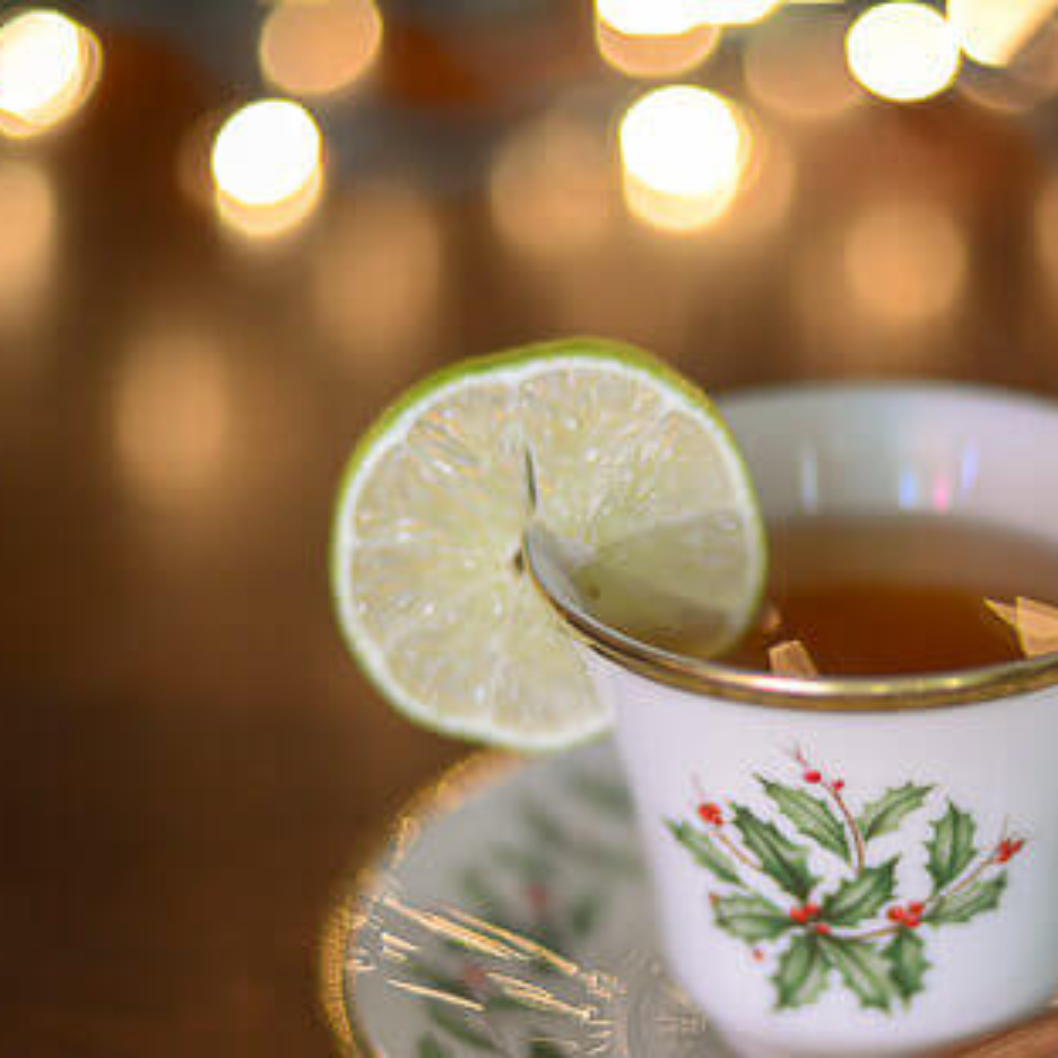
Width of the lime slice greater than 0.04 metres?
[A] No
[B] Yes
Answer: B
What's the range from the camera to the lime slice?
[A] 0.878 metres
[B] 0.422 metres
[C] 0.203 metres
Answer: B
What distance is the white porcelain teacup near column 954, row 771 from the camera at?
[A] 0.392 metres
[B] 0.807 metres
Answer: A
